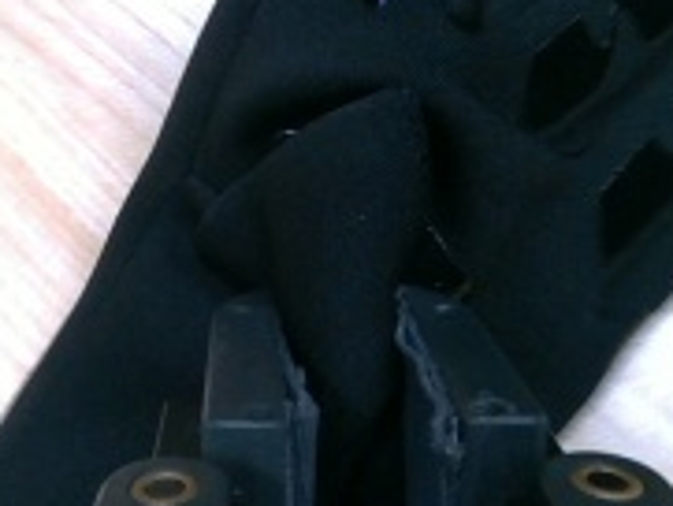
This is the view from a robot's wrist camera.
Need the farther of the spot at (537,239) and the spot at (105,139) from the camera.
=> the spot at (105,139)
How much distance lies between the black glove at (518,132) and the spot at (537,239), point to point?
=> ~1.4 cm
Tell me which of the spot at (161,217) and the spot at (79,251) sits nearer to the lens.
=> the spot at (161,217)
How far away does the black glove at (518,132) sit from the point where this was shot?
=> ~10.2 cm
